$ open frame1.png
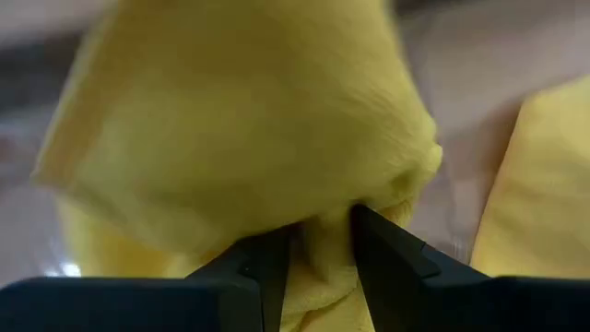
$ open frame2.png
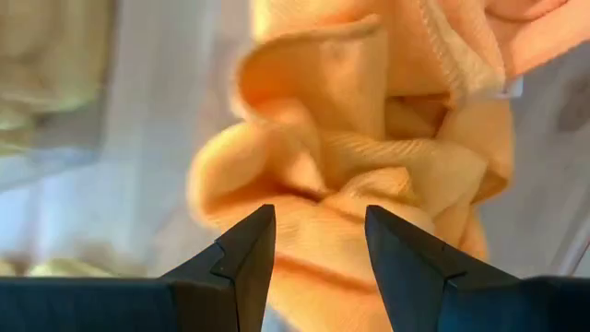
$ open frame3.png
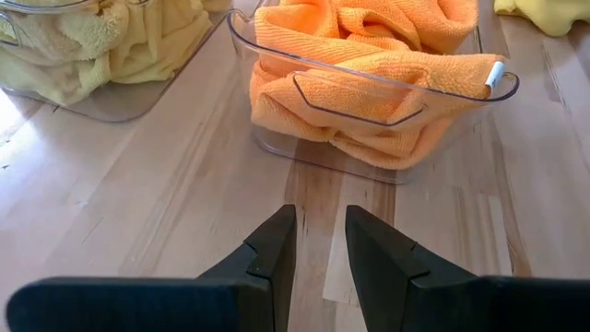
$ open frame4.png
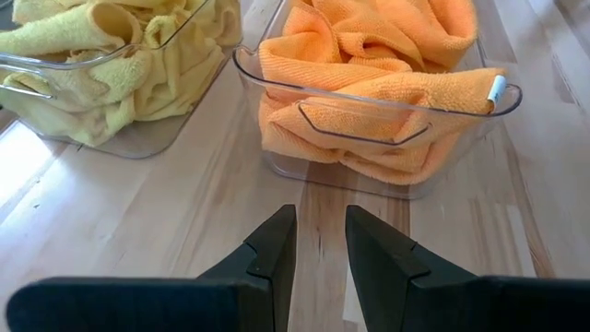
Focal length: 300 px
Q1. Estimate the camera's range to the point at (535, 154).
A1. 276 millimetres.

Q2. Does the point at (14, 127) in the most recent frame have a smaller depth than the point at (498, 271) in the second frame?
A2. Nope.

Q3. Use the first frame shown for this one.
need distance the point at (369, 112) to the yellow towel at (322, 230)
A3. 39 millimetres.

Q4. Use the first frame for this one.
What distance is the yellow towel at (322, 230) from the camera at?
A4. 95 millimetres.

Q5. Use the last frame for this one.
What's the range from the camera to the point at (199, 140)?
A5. 286 millimetres.

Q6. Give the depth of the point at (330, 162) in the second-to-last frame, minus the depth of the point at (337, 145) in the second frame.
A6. 116 millimetres.

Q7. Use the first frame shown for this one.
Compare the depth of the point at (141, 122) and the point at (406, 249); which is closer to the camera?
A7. The point at (406, 249).

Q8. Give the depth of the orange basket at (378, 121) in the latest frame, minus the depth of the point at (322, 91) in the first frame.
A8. 71 millimetres.

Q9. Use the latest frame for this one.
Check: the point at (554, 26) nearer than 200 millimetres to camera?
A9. Nope.

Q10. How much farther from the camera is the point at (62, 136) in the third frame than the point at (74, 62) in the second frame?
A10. 43 millimetres.

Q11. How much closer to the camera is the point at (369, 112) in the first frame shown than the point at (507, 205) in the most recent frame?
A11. 155 millimetres.

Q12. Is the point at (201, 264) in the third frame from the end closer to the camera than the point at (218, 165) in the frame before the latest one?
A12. Yep.

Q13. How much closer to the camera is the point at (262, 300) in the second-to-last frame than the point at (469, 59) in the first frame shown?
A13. 98 millimetres.

